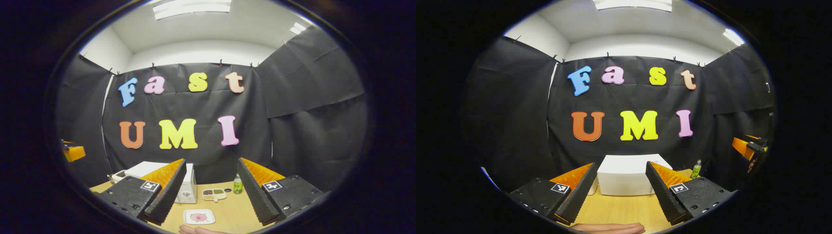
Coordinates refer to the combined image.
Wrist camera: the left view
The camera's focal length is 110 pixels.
1. What is the distance between the camera and the green bottle at column 238, row 186?
A: 51 cm
B: 18 cm
C: 30 cm
D: 87 cm
A
2. What is the distance between the camera and point column 178, row 94?
A: 93 cm
B: 58 cm
A
3. What is the distance between the camera and the oven at column 189, row 190?
A: 72 cm
B: 42 cm
B
